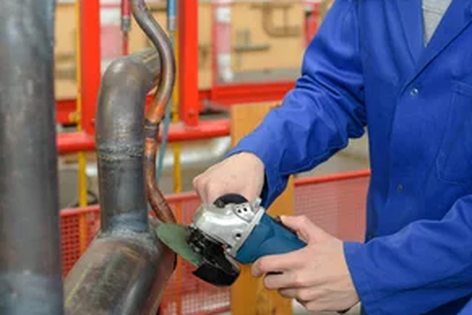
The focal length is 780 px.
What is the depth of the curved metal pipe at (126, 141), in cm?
125.7
